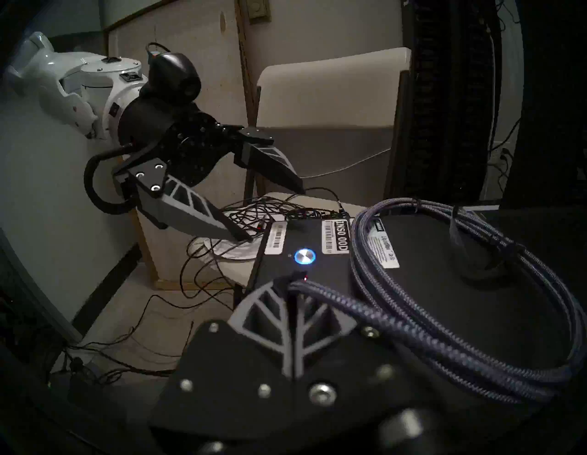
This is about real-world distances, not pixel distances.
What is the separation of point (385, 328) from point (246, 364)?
45mm

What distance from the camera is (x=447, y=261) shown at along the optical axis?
16.1cm

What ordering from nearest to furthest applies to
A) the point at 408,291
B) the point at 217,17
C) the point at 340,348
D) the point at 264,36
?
the point at 340,348
the point at 408,291
the point at 217,17
the point at 264,36

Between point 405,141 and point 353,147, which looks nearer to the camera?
point 405,141

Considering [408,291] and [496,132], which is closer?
[408,291]

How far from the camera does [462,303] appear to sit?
0.130 meters

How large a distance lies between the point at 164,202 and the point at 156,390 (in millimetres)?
844

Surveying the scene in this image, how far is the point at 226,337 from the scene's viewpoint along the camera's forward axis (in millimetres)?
69

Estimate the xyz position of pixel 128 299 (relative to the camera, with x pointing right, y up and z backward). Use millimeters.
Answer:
(-835, -397, -1040)

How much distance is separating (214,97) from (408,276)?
88.2cm

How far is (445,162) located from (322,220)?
0.868 metres

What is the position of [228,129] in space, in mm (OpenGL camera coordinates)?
(-62, 94, -221)

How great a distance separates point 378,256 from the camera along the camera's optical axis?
17.6 cm

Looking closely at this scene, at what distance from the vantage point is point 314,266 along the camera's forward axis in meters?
0.177

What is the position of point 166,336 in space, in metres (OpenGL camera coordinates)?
(-0.518, -0.476, -0.855)

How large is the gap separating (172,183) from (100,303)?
50.70 inches

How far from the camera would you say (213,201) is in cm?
93.5

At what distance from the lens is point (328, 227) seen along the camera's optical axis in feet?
0.712

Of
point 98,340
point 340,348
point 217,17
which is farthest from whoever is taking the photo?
point 98,340

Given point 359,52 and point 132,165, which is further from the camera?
point 359,52

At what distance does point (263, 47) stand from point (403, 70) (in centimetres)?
57.5

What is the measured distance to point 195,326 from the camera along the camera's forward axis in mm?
891

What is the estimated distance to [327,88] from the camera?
2.049 feet
